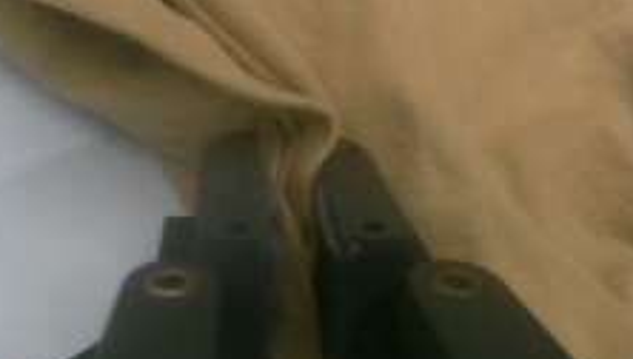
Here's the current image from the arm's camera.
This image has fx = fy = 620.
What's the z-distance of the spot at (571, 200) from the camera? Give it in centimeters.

10.8 cm

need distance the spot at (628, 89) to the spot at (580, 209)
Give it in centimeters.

3.2 cm

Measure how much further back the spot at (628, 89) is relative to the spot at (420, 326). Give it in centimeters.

5.9 cm

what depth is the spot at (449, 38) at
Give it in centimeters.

11.2 cm

